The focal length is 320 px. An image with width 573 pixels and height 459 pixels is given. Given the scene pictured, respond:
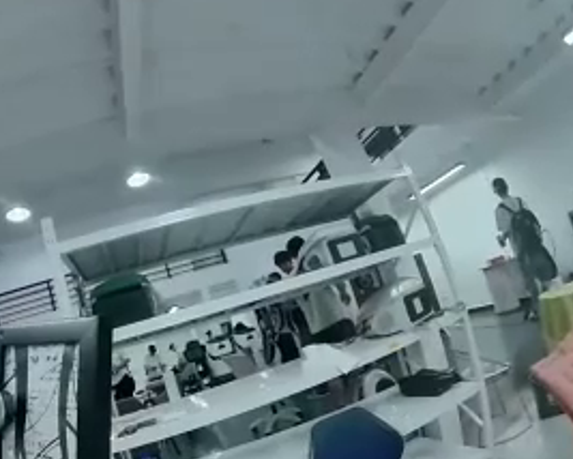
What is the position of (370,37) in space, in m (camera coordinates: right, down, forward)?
(0.587, -1.224, 2.121)

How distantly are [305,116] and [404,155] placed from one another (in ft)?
8.53

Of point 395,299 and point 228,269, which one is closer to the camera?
point 395,299

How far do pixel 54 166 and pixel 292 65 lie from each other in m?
1.61

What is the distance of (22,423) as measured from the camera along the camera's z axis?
0.13m

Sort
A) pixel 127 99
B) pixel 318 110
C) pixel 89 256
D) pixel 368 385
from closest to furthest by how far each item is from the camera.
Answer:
pixel 89 256 < pixel 127 99 < pixel 368 385 < pixel 318 110

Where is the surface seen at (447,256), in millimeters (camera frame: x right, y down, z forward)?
(827, 108, 1716)

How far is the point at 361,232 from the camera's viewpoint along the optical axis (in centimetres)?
176.5

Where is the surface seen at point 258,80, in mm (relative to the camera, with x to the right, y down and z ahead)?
(-135, -957, 2107)

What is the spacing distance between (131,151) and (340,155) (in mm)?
1330

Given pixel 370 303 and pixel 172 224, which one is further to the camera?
pixel 370 303

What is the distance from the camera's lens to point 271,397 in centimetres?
118.9

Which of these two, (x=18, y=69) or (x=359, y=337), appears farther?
(x=359, y=337)

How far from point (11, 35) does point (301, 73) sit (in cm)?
169.9

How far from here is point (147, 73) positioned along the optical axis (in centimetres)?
164.6

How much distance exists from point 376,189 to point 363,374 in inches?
44.70

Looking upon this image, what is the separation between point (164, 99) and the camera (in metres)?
1.89

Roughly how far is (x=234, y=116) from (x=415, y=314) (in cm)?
155.6

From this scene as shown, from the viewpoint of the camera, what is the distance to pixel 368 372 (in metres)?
2.05

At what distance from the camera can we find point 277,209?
160.4 centimetres

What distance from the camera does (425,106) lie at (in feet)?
9.36

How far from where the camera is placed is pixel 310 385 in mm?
1254

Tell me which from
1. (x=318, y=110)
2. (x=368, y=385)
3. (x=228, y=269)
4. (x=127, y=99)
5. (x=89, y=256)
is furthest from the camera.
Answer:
(x=228, y=269)
